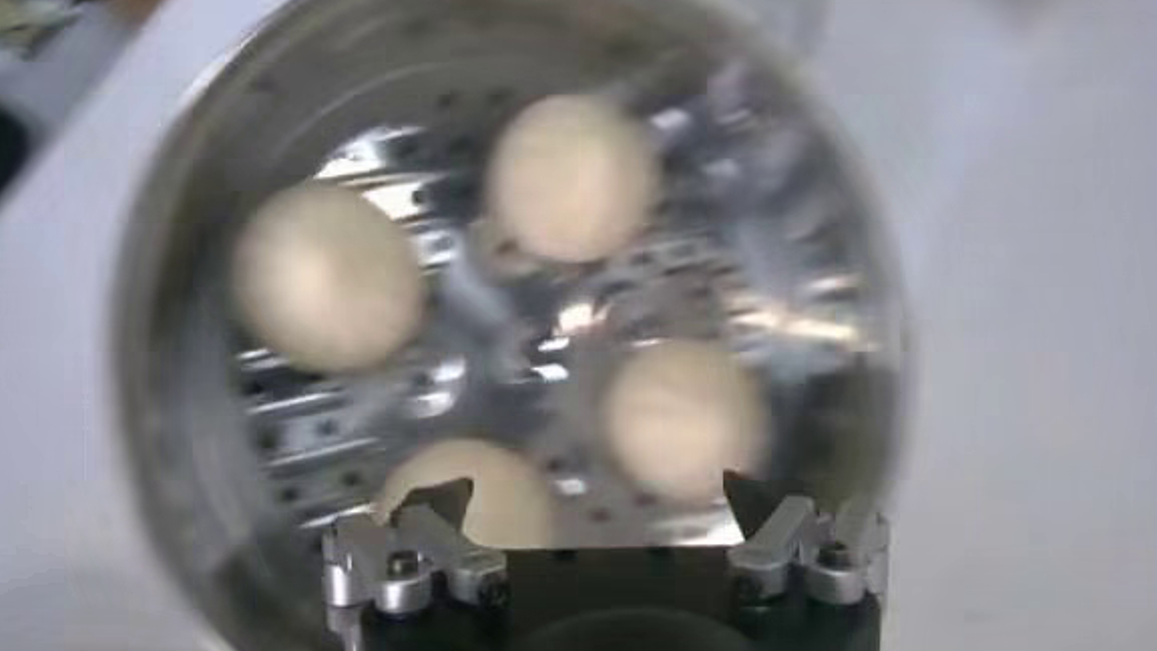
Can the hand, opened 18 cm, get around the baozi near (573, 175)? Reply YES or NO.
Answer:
YES
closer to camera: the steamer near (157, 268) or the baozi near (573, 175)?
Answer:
the steamer
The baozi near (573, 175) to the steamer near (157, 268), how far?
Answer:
approximately 15.8 cm
